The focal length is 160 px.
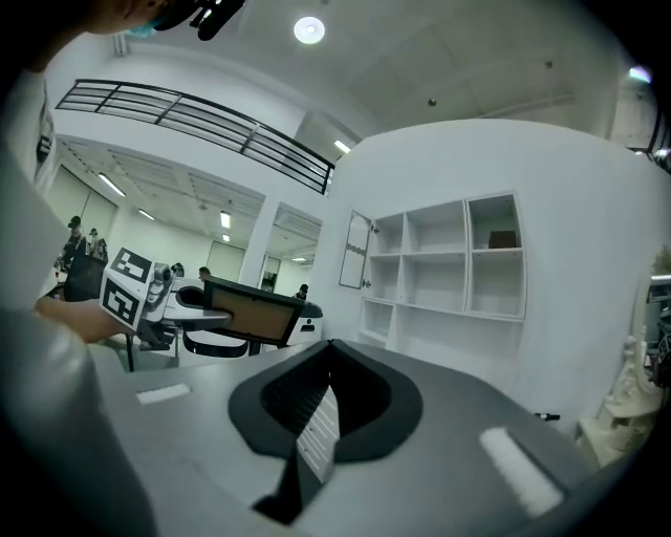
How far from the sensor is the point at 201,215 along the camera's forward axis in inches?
135.40

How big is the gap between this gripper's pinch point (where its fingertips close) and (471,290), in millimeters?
875

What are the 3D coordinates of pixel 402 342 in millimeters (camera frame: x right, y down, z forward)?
(490, 554, 1009)

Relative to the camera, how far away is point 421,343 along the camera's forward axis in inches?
37.46

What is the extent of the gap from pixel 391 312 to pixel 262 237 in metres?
1.806

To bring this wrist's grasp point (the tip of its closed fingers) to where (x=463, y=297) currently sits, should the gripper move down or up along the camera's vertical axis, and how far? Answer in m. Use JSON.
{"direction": "down", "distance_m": 0.109}

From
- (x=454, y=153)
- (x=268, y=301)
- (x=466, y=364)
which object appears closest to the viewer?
(x=268, y=301)

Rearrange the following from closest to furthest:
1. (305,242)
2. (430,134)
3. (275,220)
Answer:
(430,134) → (275,220) → (305,242)

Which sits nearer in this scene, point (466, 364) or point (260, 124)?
point (466, 364)

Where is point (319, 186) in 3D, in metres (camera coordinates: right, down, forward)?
(-0.248, -1.419, 2.705)

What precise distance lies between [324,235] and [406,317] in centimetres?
167.8

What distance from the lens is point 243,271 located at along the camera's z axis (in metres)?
1.895

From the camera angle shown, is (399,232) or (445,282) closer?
(445,282)

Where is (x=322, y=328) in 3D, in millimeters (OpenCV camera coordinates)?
(-127, 780, 1838)

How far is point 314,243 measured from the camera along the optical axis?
412.9cm

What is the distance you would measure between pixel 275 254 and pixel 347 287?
3.604m

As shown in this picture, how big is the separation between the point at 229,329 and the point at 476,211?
1.249 metres

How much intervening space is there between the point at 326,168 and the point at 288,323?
320.0 cm

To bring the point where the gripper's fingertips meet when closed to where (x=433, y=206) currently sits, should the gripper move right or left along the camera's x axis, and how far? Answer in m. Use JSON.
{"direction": "right", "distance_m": 0.646}

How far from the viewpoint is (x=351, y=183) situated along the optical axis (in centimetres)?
213.6

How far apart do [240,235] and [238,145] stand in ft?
9.678

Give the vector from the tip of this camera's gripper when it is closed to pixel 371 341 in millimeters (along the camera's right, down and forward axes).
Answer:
(306, 543, 1033)

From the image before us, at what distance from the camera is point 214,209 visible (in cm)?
305.7

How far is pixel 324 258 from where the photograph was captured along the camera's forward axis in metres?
2.188

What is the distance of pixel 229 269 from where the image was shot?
4.669 metres

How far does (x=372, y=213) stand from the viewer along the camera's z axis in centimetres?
163.1

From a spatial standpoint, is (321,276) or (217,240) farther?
(217,240)
